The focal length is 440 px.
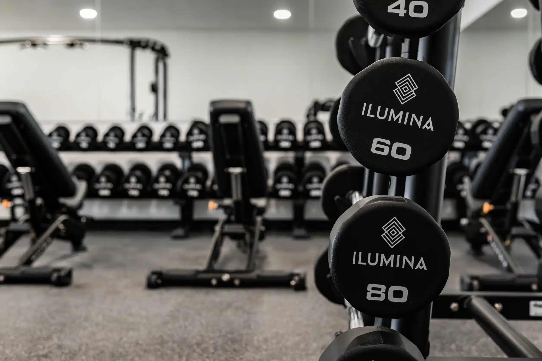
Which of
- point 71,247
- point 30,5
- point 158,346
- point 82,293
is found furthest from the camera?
point 30,5

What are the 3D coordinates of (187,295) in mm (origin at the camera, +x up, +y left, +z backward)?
(-579, 422, -2231)

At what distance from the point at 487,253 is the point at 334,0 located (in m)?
3.00

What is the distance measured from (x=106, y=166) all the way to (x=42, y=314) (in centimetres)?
221

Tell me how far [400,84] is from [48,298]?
6.80 ft

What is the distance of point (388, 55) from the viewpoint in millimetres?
1206

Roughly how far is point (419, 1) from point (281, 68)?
4.32m

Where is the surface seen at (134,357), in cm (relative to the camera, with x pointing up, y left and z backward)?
(-60, 46, -150)

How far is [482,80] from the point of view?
451 cm

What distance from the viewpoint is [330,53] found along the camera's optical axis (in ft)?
15.9

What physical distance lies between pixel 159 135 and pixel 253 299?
2.55 meters

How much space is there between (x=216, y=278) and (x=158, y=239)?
5.09ft

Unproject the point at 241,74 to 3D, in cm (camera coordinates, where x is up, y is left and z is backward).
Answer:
(118, 33, -494)

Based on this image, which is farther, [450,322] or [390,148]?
[450,322]

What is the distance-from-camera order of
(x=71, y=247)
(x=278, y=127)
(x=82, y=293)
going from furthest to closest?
(x=278, y=127) > (x=71, y=247) > (x=82, y=293)

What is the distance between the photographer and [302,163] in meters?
4.05

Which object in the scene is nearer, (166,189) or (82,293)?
(82,293)

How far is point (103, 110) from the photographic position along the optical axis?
15.9 ft

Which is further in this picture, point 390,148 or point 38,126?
point 38,126

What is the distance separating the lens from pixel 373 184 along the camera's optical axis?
1.11 m

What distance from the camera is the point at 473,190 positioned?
8.63 feet

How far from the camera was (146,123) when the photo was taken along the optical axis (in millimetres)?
4340

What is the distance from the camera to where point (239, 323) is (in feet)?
6.02
